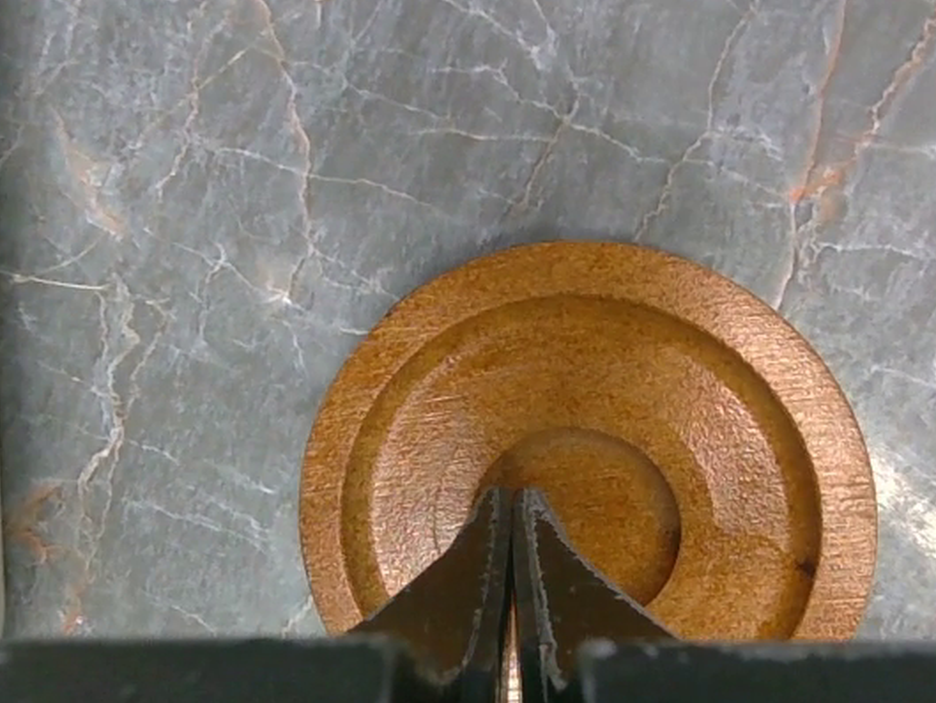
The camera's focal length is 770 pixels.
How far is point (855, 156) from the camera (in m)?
0.14
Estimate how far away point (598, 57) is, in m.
0.14
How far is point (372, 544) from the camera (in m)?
0.15
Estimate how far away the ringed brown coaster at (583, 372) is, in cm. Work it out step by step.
Actual size ≈ 10.2 cm
Opposite edges: (312, 433), (864, 446)
Size in pixels = √((864 - 312)² + (446 - 433)²) = 552 px
Distance = focal length · actual size / size in pixels = 770 · 10.2 / 552 = 14.2 cm
